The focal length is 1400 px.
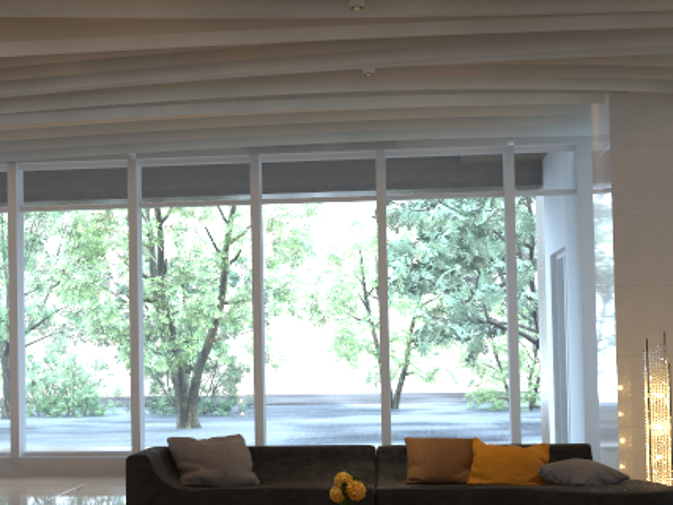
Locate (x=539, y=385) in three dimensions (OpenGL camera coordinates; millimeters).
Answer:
(2183, -1443, -15301)

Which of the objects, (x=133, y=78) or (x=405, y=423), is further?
(x=405, y=423)

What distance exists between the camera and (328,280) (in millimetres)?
15489

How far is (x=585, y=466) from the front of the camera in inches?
416

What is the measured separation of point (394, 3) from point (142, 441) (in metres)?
7.77

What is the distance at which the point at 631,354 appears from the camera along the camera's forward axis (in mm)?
12634

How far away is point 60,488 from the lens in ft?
45.4

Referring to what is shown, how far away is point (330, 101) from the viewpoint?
12.6 metres

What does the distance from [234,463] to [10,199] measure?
5890 mm

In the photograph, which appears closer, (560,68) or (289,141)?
(560,68)

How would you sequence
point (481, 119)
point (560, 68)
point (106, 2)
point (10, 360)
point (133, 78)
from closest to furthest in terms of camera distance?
point (106, 2)
point (133, 78)
point (560, 68)
point (481, 119)
point (10, 360)

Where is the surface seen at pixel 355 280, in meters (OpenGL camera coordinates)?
(0.20, -0.31, -15.48)

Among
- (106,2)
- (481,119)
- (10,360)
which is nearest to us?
(106,2)

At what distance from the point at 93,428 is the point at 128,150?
10.4 feet

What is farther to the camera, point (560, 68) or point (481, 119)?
point (481, 119)

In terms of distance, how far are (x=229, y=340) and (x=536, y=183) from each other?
12.4ft

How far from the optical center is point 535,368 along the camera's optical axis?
15309 mm

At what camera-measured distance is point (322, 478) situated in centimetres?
1094

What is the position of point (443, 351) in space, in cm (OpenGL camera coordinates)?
(116, -108, -1538)

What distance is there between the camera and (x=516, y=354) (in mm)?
15114

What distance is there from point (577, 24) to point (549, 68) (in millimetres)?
2127

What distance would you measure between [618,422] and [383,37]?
4673 mm

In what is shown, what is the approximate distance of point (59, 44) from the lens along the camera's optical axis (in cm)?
988
